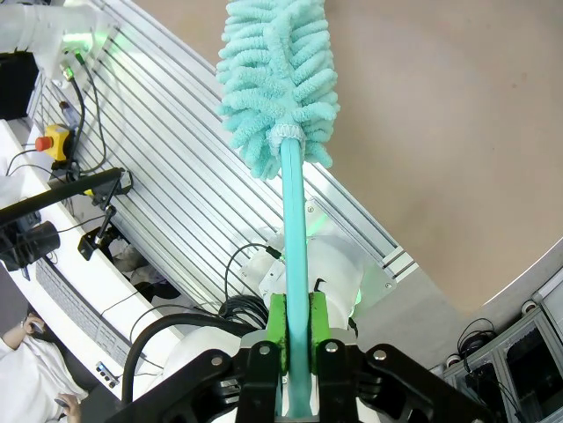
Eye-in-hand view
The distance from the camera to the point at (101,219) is 70.8cm.
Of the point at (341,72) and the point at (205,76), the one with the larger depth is the point at (205,76).
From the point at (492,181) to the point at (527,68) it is 16.1cm.
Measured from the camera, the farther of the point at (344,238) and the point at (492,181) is the point at (344,238).
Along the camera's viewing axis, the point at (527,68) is 28.1cm out.
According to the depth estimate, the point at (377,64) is 34.3cm from the camera.
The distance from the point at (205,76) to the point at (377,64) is 33.9cm.
